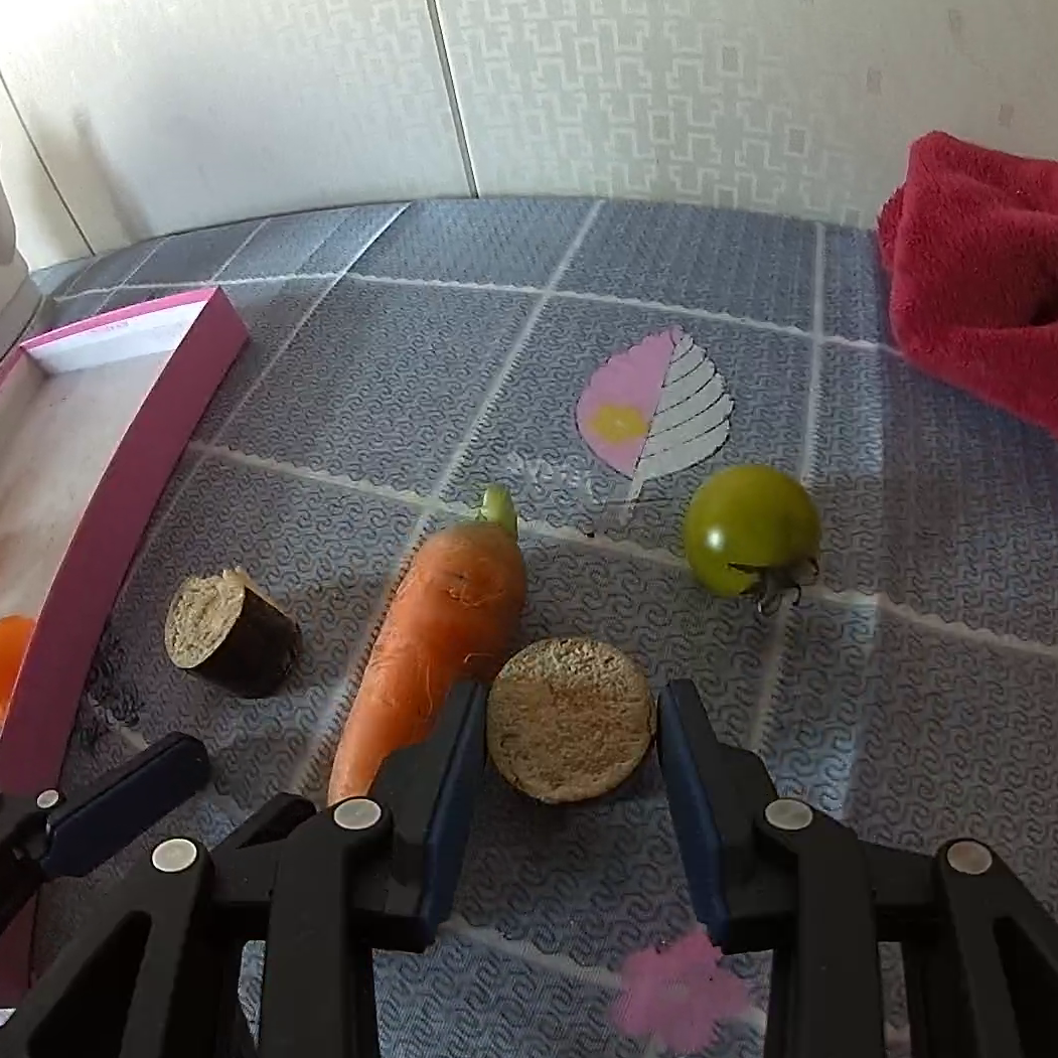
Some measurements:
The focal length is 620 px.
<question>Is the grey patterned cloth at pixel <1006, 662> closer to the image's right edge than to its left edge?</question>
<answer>yes</answer>
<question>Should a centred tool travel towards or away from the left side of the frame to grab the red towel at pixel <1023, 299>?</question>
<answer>away from</answer>
